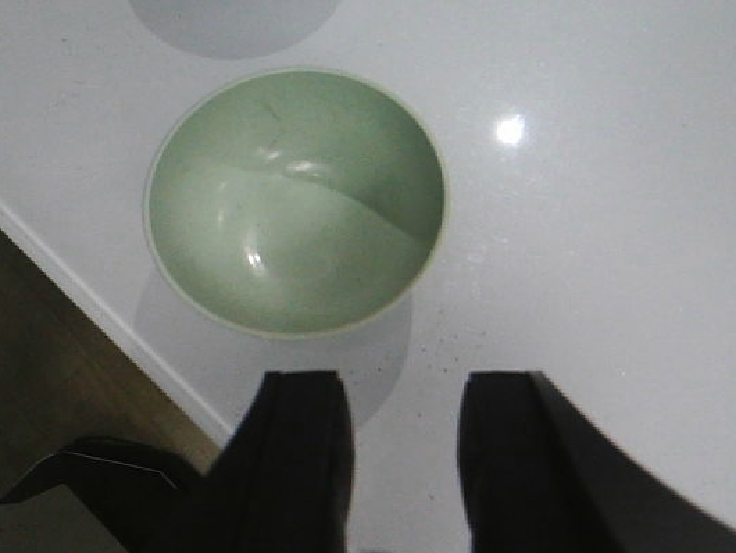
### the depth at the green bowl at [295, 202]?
I'd estimate 14.2 in.

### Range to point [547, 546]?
I'd say 3.0 in.

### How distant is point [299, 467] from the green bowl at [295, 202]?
I get 11.1 in.

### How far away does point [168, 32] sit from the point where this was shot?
I'd estimate 15.9 in.

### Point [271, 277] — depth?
It's about 13.8 in away.

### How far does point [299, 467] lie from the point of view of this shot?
3.5 in.

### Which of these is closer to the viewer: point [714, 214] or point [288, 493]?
Point [288, 493].

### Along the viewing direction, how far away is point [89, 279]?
14.0 in or so.

